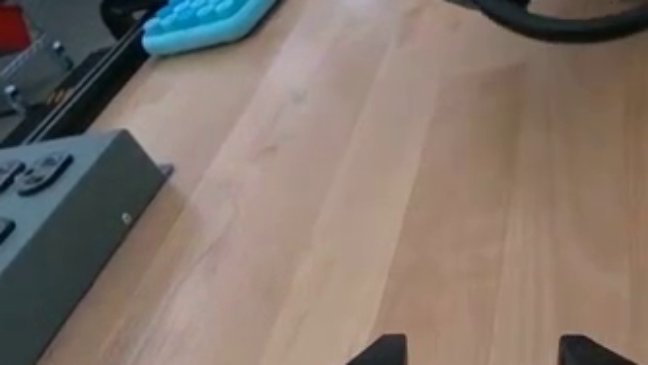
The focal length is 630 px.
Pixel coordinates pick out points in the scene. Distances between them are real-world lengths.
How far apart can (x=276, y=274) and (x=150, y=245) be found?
0.098 metres

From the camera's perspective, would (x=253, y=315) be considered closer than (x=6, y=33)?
Yes

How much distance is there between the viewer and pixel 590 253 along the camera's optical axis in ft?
0.688

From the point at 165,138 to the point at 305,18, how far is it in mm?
143

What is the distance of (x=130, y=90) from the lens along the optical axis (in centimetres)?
55.2

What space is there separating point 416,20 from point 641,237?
25.1 centimetres

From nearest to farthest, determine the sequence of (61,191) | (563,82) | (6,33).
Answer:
(563,82) → (61,191) → (6,33)

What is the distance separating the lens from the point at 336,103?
38.0 centimetres

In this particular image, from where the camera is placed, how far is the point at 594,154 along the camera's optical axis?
246 millimetres

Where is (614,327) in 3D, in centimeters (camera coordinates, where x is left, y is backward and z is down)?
(-9.1, -18.4, 4.5)

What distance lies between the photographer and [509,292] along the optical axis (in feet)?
0.704

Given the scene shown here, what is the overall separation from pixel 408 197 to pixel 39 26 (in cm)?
472.5

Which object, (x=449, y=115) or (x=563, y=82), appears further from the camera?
(x=449, y=115)

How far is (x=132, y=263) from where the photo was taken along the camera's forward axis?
1.143 feet

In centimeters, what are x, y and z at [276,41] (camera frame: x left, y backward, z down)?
(3.2, -49.2, -10.3)

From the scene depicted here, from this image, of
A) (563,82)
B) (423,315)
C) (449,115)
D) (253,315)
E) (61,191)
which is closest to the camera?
(423,315)

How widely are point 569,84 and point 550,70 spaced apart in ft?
0.061

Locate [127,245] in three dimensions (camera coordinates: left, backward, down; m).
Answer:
(0.105, -0.365, 0.035)

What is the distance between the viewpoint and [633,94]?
0.264 m

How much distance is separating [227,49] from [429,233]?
1.040 ft

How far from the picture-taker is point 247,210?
1.101 feet

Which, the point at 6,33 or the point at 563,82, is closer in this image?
the point at 563,82

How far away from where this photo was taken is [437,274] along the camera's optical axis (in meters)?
0.238
